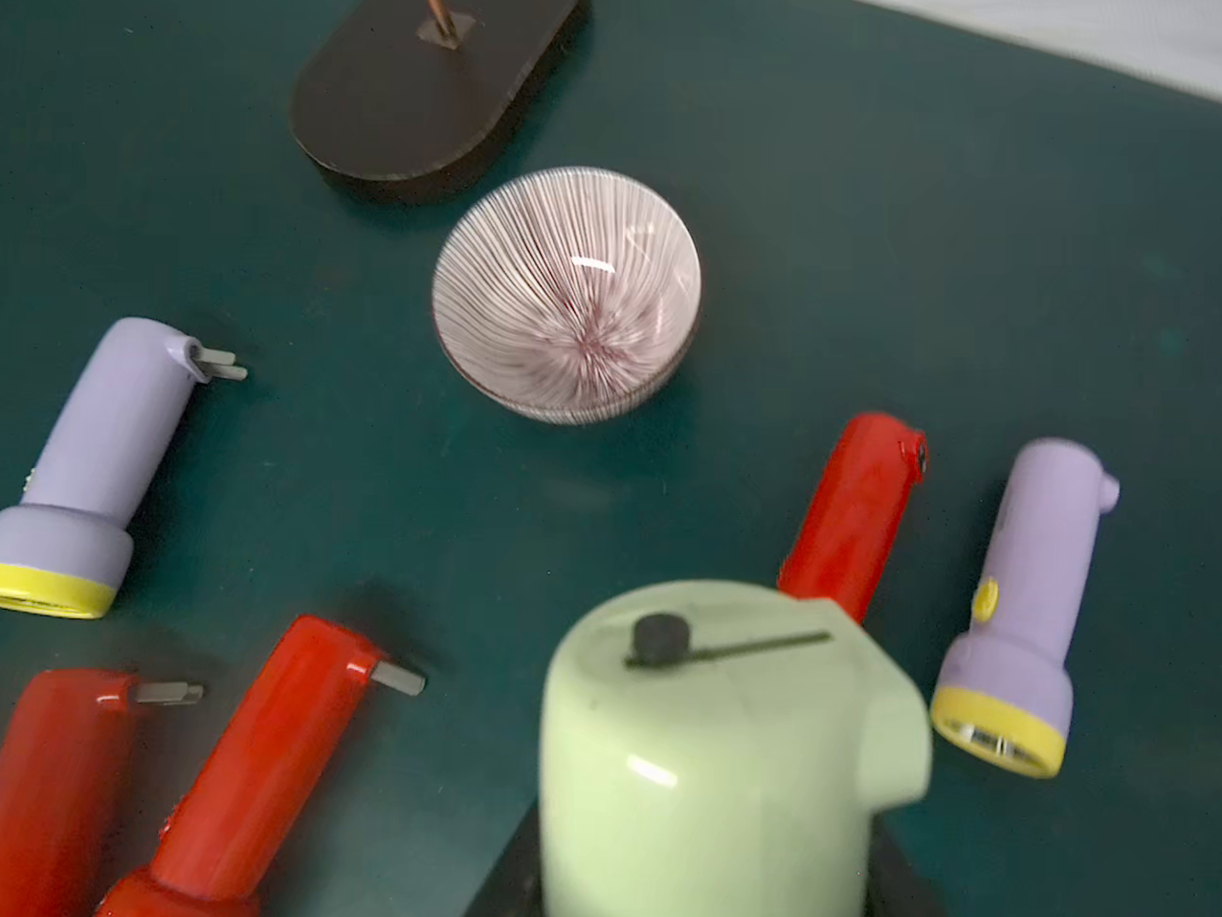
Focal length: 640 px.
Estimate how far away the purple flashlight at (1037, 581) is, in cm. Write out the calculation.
True size ≈ 12.9 cm
Edges: (988, 761), (1075, 442)
Apparent size = √((1075 − 988)² + (761 − 442)²) = 331 px
Distance from the camera = focal length × true size ÷ apparent size = 640 × 12.9 ÷ 331 = 24.9 cm
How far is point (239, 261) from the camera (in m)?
0.35
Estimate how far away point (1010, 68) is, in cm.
40.9
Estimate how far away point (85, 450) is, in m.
0.27
